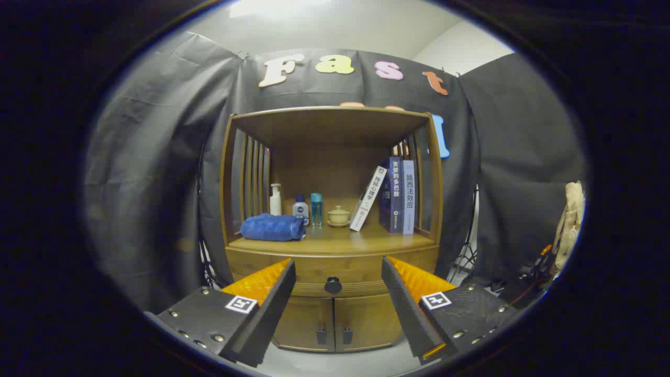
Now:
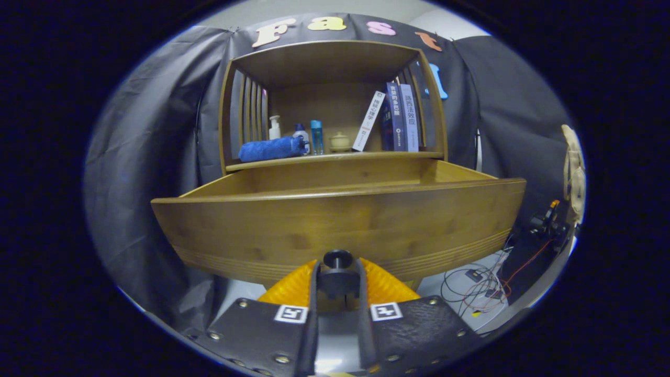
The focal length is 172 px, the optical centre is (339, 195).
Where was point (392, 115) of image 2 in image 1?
[392, 196]
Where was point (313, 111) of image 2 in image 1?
[314, 175]
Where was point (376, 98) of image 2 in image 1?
[377, 174]
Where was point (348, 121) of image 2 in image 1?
[348, 192]
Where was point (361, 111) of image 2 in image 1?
[361, 179]
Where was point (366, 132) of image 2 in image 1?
[364, 213]
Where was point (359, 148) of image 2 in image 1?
[356, 229]
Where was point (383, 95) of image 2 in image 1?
[384, 171]
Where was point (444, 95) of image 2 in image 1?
[445, 153]
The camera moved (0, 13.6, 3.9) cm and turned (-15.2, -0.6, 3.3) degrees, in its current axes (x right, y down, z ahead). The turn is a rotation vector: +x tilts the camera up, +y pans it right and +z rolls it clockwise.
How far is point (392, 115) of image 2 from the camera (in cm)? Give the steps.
Same point in image 1: (392, 196)
Lens distortion: too large to triangulate
Depth by eye ≈ 44.2 cm
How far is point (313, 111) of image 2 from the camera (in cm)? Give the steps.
Same point in image 1: (314, 175)
Lens distortion: too large to triangulate
Depth by eye ≈ 61.1 cm
